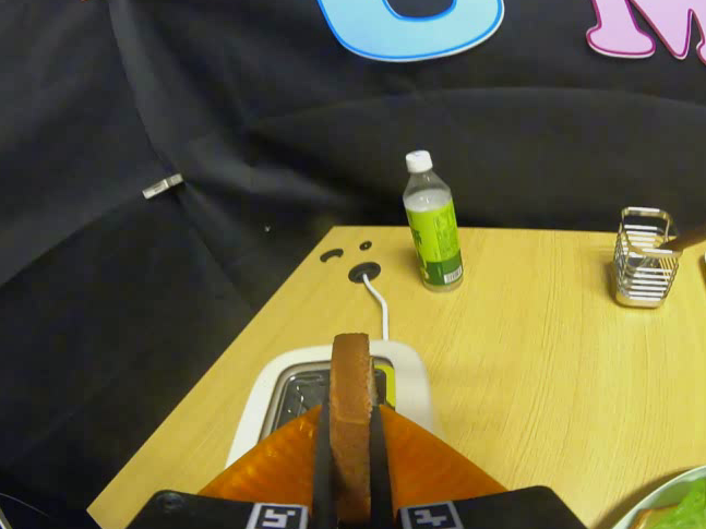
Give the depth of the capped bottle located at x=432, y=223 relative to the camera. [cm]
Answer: 45.4 centimeters
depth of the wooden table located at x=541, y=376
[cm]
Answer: 33.3 centimeters
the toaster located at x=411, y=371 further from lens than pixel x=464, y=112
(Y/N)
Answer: N
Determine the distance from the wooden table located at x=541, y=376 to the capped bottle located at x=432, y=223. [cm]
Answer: 25.6 centimeters
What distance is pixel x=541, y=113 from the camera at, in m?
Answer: 0.449 meters
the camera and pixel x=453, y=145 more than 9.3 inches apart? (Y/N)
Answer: Y
